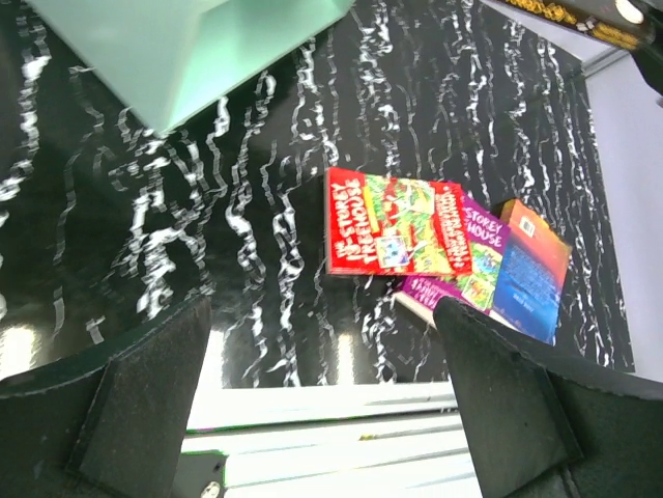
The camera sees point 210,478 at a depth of 14.8 inches.
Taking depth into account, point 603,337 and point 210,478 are 28.2 inches apart.
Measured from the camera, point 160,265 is 15.6 inches away.
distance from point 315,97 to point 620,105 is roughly 29.4 inches
